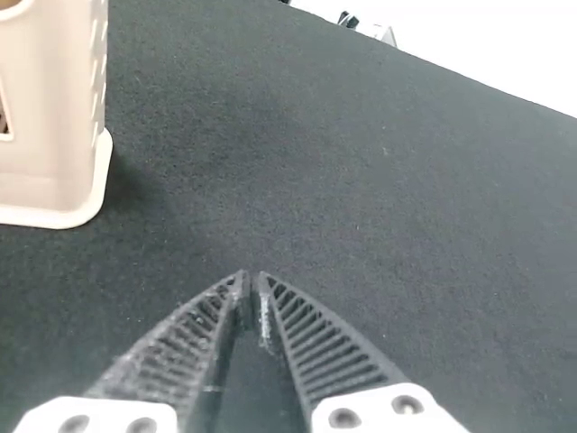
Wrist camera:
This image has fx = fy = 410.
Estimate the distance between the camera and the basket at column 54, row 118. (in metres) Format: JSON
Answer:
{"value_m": 0.137}
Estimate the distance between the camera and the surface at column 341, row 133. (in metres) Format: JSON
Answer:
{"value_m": 0.282}
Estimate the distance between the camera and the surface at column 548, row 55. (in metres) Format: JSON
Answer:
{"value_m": 0.773}
